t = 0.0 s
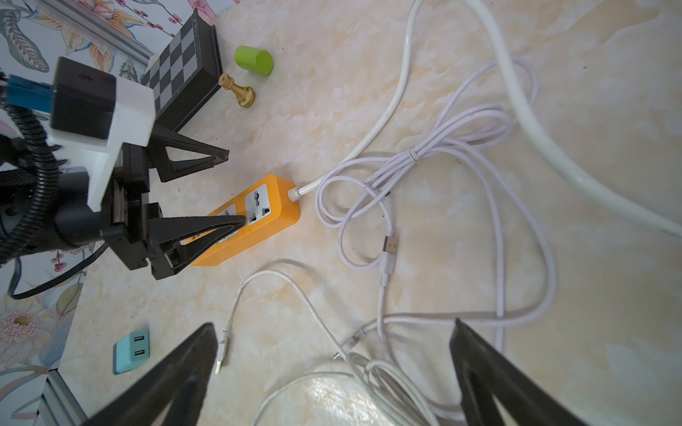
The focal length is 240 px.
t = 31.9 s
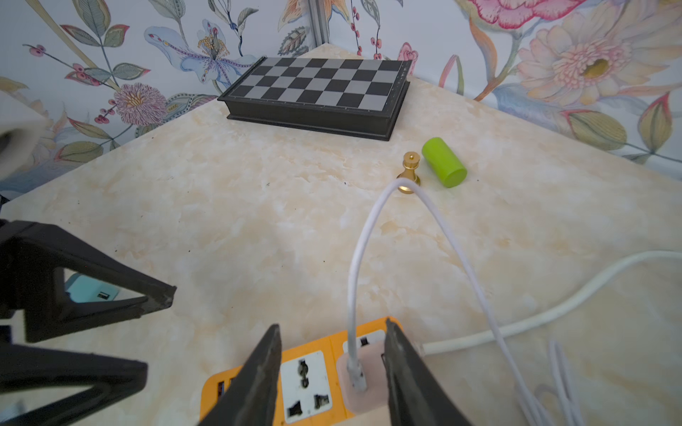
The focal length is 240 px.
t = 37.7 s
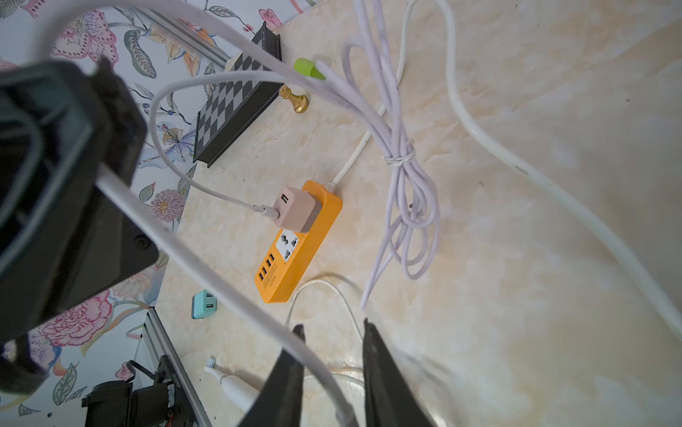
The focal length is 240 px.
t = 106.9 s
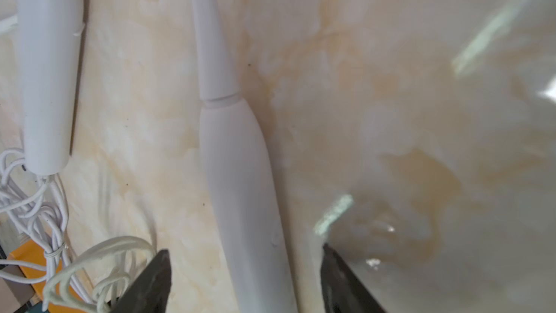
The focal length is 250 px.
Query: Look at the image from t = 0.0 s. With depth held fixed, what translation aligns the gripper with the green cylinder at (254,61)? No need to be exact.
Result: You'd go 11 centimetres to the left and 11 centimetres up.
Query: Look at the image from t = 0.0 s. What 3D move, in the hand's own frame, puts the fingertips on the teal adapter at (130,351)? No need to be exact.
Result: It's 29 centimetres to the left, 23 centimetres down and 15 centimetres forward.
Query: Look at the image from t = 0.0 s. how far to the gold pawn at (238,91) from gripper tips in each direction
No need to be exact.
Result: Estimate: 14 centimetres to the left, 7 centimetres up and 30 centimetres forward.
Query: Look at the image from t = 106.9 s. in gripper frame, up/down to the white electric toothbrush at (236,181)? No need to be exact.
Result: 3 centimetres up.
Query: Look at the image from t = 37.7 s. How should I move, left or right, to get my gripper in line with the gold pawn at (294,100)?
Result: The gold pawn at (294,100)? left.
